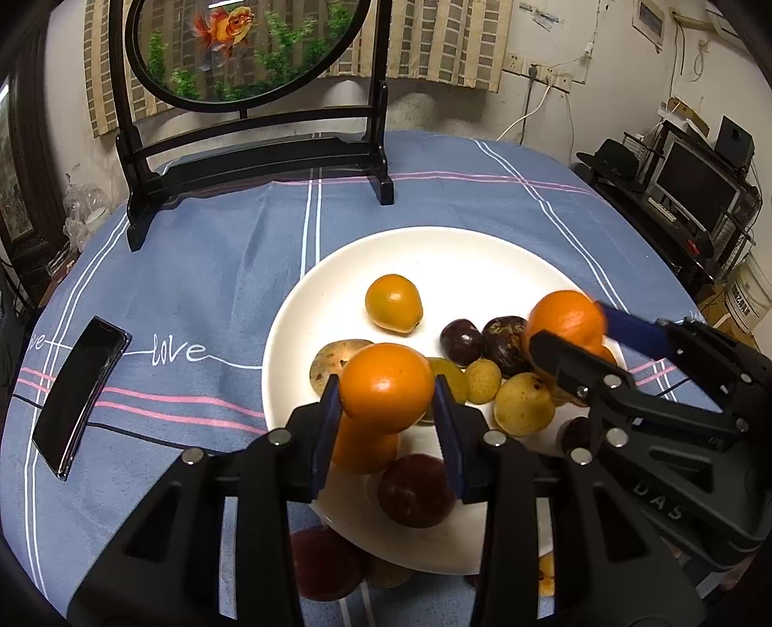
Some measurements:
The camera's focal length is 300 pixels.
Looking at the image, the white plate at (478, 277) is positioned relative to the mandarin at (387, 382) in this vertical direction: up.
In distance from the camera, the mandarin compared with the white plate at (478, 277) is closer.
